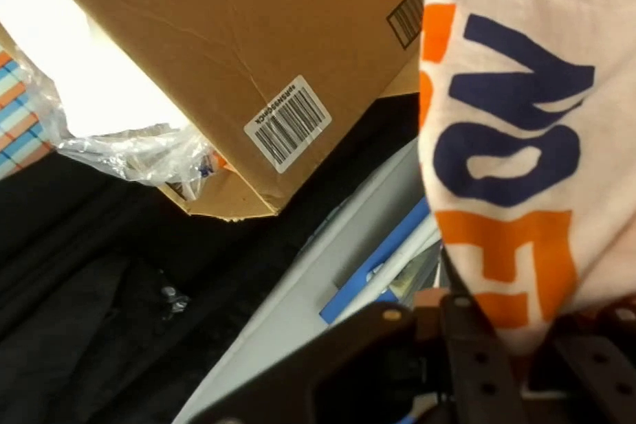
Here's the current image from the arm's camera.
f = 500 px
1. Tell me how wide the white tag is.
4.9 centimetres
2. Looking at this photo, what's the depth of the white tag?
44.8 centimetres
